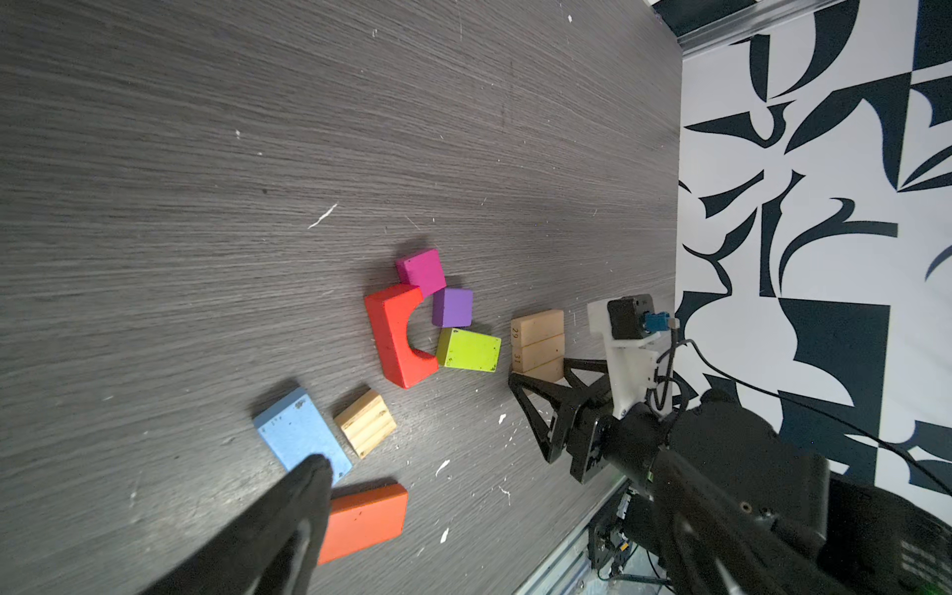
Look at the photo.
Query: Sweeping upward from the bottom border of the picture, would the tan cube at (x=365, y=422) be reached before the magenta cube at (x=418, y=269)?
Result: yes
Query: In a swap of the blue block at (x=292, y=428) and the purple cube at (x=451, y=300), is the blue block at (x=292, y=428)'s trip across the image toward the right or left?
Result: right
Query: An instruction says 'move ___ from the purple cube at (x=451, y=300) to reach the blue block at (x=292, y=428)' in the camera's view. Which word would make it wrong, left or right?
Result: right
